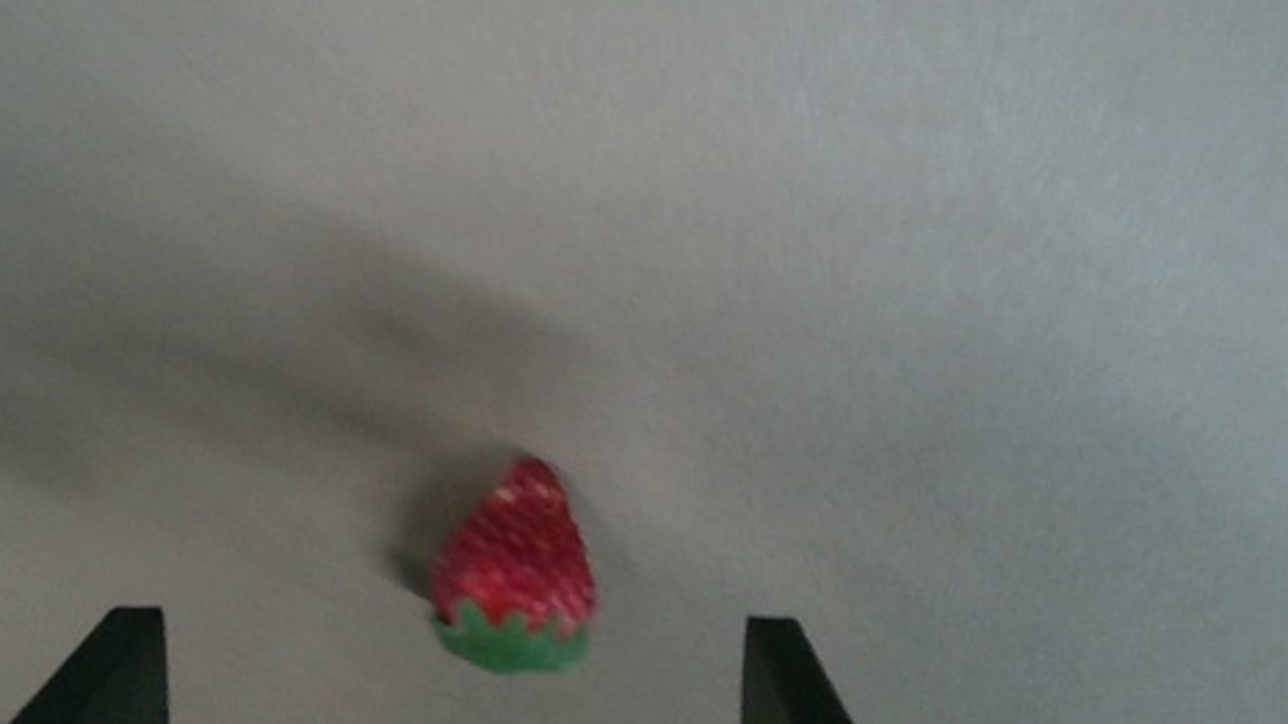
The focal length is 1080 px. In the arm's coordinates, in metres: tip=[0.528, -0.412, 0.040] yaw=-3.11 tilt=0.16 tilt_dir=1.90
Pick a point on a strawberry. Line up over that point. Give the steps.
Strawberry: at (509, 584)
Where the gripper would land: (456, 618)
Gap right in the image ≈ 0.009 m
Gap up in the image ≈ 0.006 m
Image right, in the arm's axes = (cos(yaw), sin(yaw)) = (cos(-3.11), sin(-3.11)) = (-1.000, -0.032)
Image up, in the arm's axes = (-sin(yaw), cos(yaw)) = (0.032, -1.000)
Move = gap right × image right + gap up × image up = 0.009 × (-1.000, -0.032) + 0.006 × (0.032, -1.000) = (-0.009, -0.006) m
Goal = tip + move = (0.528, -0.412) + (-0.009, -0.006) = (0.519, -0.418) m
Length of the move = √((-0.009)² + (-0.006)²) = 0.011 m
Lined up before moving (within 0.02 m)? 0.011 < 0.02, so yes
